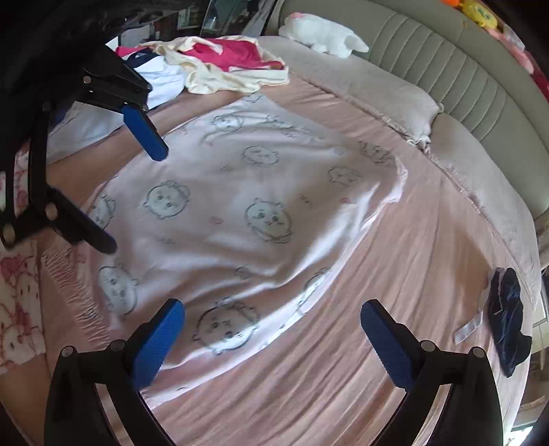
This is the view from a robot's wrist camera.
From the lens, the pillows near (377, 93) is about 14.8 inches away.
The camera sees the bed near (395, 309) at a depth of 6.8 inches.
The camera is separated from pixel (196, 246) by 6.2 inches.
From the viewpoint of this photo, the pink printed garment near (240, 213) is 7.2 inches away.
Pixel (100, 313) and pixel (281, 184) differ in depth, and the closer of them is pixel (100, 313).
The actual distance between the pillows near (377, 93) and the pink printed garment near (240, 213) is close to 18.5 inches.
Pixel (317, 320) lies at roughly 6.1 inches from the camera.
